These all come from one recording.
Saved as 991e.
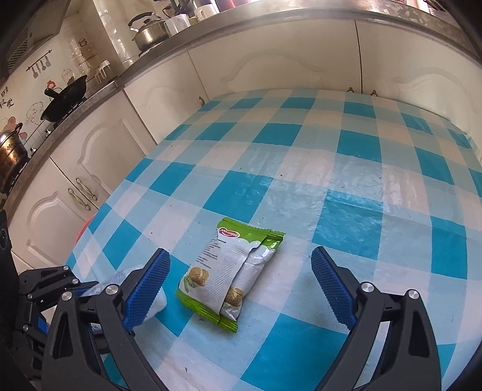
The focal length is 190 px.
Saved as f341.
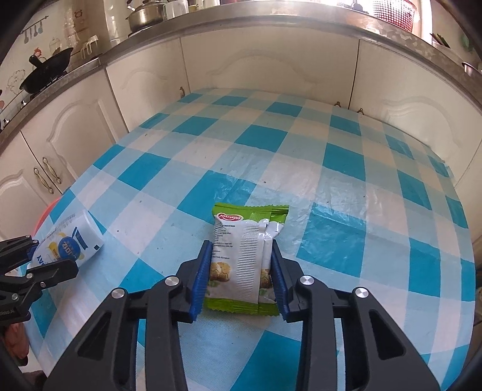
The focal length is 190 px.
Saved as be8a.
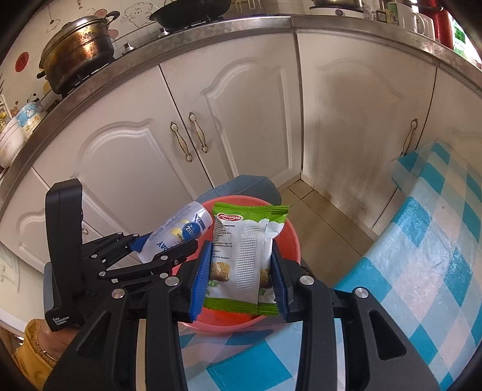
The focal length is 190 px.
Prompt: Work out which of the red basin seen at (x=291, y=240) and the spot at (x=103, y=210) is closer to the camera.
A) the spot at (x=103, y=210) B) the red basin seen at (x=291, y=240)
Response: B)

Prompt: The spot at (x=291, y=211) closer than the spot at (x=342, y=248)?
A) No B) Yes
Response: A)

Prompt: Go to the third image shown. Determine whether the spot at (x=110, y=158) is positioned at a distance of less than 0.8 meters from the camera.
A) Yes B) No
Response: A)

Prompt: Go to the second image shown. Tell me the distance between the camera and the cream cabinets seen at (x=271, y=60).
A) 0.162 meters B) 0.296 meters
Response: B)

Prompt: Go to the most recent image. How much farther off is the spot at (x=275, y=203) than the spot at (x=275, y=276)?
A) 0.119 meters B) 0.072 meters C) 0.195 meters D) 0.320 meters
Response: D)

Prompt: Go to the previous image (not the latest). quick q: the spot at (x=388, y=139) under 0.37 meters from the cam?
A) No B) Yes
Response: B)

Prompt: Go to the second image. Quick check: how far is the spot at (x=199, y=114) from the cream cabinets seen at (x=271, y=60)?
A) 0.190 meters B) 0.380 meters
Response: A)

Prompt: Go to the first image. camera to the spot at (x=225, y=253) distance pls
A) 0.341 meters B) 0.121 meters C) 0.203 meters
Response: B)

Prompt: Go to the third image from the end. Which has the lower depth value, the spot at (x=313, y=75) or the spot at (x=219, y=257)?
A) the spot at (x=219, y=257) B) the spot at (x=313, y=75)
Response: A)

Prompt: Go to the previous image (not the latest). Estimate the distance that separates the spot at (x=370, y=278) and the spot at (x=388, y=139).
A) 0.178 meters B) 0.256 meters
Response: B)

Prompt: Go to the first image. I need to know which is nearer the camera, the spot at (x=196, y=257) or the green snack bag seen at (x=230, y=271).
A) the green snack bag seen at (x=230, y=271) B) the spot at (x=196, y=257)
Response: A)

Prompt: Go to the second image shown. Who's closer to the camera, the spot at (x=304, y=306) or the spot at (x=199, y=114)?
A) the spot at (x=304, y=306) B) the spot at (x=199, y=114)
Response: A)

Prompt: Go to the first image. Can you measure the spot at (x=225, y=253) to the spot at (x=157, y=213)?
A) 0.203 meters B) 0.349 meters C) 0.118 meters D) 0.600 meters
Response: C)

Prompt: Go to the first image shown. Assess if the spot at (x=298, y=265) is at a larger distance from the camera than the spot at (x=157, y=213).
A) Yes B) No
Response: B)

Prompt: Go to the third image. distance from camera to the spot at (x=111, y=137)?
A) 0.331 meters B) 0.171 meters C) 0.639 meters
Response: A)

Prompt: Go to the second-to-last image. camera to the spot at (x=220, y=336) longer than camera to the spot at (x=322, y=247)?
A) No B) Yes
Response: A)

